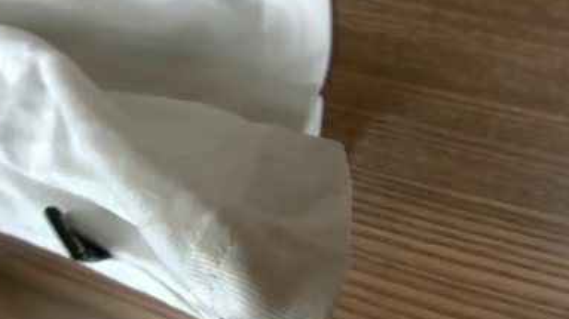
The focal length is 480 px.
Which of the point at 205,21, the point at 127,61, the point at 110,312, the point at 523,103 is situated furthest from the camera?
the point at 110,312

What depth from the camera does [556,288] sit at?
175mm

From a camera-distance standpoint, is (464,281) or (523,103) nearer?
(523,103)

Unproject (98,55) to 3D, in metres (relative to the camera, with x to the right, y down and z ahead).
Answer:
(-0.077, -0.043, 0.197)

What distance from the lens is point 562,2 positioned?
0.131 meters

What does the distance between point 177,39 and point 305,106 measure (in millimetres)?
55

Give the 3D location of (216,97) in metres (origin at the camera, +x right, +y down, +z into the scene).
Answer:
(-0.027, -0.024, 0.186)

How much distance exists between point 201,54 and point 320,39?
4.7cm

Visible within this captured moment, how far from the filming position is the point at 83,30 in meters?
0.192

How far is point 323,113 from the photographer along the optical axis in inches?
6.86

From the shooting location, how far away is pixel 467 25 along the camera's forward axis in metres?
0.143

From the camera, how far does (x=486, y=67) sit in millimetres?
147

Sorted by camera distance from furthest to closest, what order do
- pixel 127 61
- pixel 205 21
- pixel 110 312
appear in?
pixel 110 312
pixel 127 61
pixel 205 21

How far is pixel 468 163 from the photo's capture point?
16.4cm

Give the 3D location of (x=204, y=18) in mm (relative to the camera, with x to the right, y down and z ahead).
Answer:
(-29, -51, 171)

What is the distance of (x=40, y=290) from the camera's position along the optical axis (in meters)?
0.306

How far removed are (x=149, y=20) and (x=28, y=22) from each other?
6.2cm

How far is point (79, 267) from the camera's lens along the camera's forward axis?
27.9 cm

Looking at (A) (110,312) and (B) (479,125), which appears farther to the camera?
(A) (110,312)

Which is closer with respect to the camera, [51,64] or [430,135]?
[430,135]

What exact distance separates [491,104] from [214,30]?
3.82 inches

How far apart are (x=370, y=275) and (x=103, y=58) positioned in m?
0.143

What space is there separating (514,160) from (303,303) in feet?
0.353
